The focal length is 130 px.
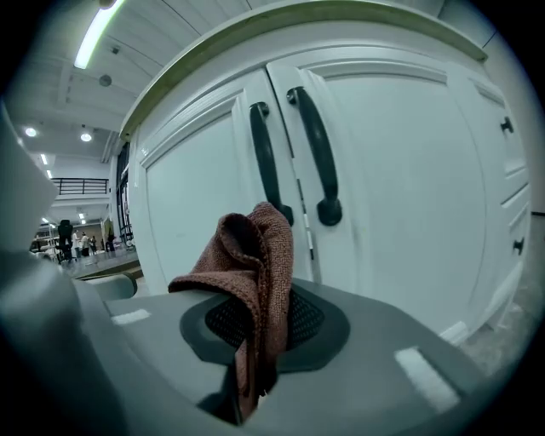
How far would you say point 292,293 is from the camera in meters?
0.078

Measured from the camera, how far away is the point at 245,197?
0.395ft

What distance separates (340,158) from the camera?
89 mm

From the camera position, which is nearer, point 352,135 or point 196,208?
point 352,135

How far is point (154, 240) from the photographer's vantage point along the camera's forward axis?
0.175 meters

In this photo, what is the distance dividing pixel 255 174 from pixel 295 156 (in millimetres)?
39

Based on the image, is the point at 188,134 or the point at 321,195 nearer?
the point at 321,195

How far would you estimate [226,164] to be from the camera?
12.5 centimetres

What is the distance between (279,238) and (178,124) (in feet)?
0.678

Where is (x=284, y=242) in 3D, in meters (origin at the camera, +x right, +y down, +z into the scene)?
(0.009, 0.019, 0.083)

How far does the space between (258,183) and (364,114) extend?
0.378 feet

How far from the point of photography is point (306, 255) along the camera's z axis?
0.104 m

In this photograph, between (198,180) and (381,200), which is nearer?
(381,200)

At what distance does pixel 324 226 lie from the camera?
0.097m

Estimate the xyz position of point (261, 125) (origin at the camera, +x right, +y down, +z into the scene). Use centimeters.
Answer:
(-0.7, -6.5, 8.4)

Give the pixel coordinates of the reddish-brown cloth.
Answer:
(256,256)

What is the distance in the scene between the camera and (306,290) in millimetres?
73

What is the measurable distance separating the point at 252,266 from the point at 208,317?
4.0 centimetres
